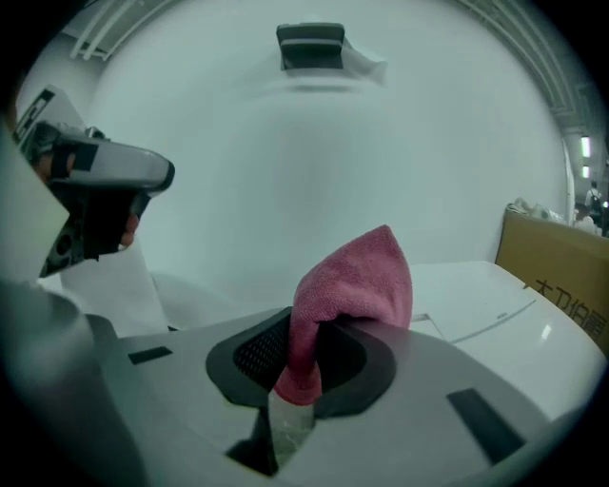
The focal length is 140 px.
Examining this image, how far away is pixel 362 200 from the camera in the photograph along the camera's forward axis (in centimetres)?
31.5

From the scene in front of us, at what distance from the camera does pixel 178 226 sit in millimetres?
353

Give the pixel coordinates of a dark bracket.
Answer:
(311, 45)

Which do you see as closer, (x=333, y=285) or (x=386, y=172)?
(x=333, y=285)

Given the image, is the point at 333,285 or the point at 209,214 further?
the point at 209,214

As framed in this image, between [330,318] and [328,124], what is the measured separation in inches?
14.56

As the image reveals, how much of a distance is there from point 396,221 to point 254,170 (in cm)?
36.5

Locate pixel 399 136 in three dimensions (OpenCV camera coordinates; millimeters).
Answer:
(229, -254, 268)

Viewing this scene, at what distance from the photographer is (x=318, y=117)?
270mm

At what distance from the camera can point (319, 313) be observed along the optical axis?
85mm

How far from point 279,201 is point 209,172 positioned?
0.669ft

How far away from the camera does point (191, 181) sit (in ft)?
1.04

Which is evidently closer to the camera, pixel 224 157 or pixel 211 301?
pixel 224 157

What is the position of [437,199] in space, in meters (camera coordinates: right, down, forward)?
(0.356, -0.112, 0.300)

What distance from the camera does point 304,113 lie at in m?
0.27

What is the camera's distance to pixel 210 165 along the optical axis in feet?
1.00

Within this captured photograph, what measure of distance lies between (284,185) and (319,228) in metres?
0.13

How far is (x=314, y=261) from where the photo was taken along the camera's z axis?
1.179 ft
